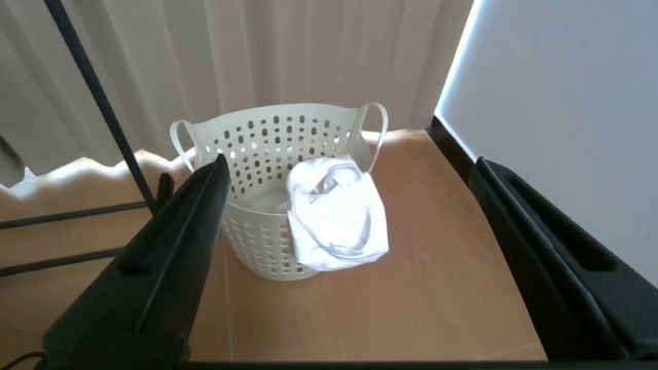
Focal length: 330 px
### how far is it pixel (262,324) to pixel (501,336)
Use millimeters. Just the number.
574

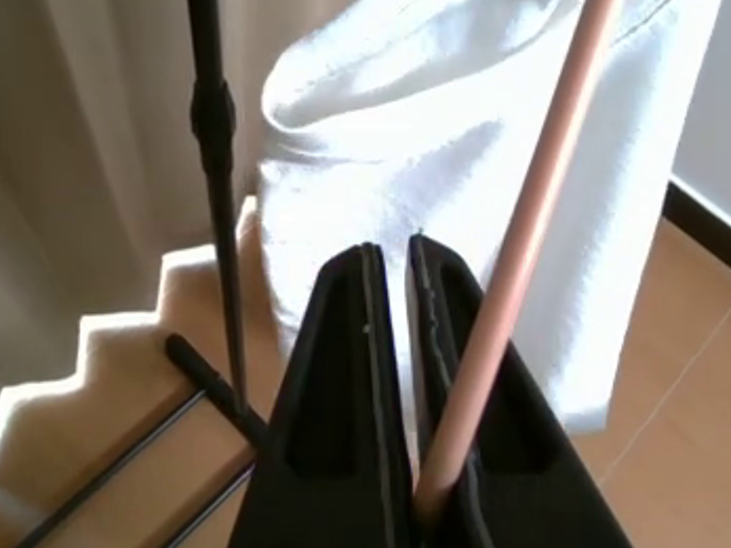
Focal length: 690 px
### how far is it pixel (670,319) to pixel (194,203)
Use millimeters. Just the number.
999

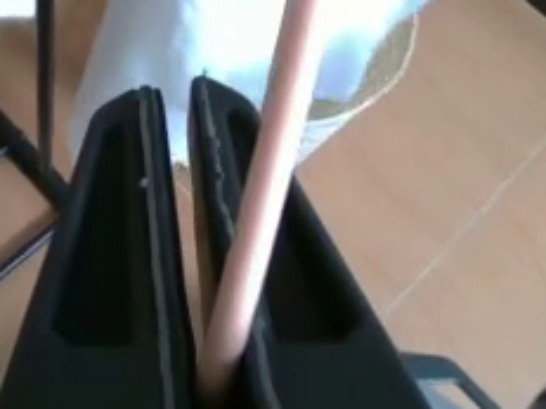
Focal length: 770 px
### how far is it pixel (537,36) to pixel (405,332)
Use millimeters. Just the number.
694

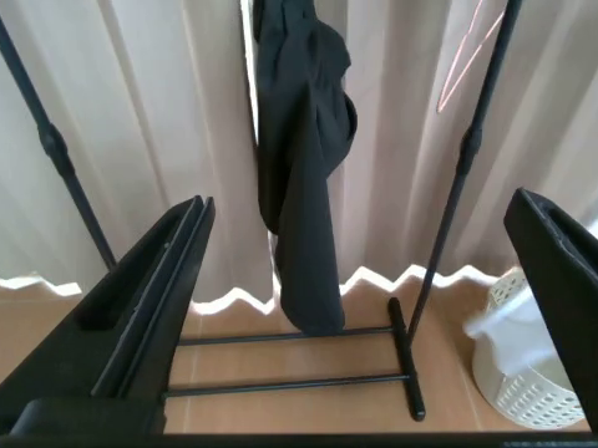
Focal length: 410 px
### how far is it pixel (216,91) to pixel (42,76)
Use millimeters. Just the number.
363

